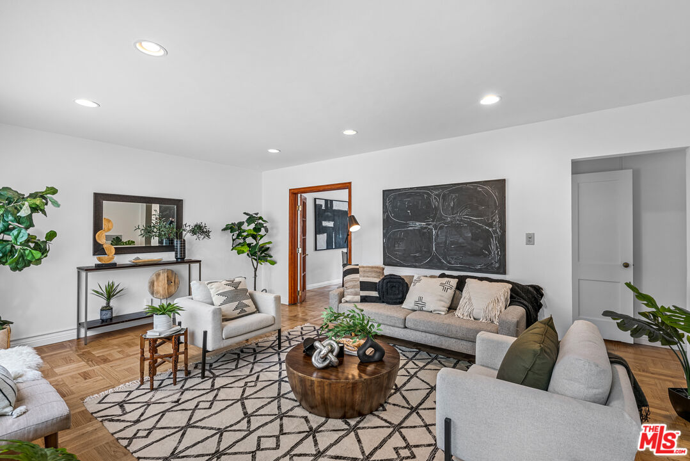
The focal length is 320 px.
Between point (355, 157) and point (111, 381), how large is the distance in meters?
3.82

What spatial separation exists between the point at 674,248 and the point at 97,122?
20.5 feet

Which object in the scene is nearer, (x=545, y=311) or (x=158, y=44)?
(x=158, y=44)

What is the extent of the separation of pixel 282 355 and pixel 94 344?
91.7 inches

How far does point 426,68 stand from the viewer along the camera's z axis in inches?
89.7

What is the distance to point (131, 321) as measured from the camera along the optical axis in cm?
429

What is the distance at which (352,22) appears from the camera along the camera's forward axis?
178cm

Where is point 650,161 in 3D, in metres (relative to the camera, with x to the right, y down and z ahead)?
(3.36, -0.75, 3.57)

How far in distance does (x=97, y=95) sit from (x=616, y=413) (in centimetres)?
391

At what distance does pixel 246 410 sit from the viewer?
2359 millimetres

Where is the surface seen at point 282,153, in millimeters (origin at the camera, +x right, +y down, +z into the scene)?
(-920, -1122, 4770)

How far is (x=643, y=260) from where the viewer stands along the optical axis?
3619 millimetres

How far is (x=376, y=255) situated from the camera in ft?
15.1

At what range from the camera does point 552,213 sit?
334 cm

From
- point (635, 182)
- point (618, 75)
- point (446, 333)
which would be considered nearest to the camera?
point (618, 75)

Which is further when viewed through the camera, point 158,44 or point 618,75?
point 618,75

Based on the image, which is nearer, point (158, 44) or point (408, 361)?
point (158, 44)

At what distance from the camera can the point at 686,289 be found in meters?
3.20

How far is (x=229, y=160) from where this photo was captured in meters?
5.24

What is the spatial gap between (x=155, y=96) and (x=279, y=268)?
12.0ft

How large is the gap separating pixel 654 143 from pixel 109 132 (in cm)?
558

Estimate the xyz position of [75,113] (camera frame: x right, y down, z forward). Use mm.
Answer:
(-2595, -1131, 3131)

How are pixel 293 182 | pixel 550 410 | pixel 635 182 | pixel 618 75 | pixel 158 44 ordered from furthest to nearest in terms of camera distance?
pixel 293 182 → pixel 635 182 → pixel 618 75 → pixel 158 44 → pixel 550 410
